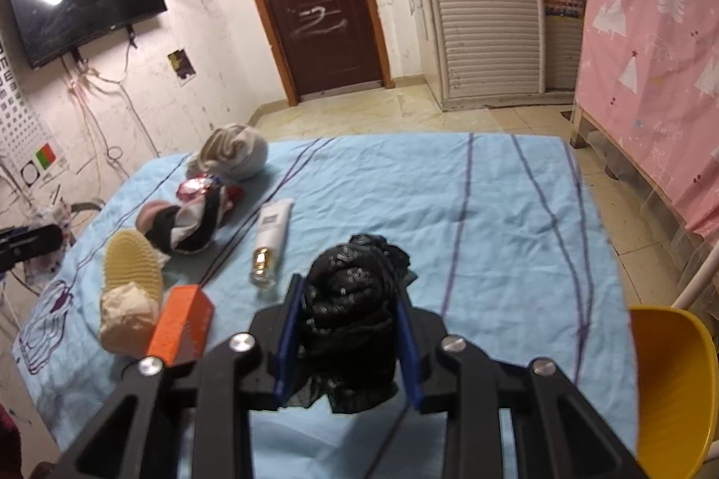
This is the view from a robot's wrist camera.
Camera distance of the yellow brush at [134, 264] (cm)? 19.4
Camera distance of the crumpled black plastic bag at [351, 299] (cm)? 9.6
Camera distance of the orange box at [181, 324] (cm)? 15.7
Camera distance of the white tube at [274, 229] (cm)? 22.5
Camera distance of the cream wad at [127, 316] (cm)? 14.7
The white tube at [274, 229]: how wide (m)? 0.023
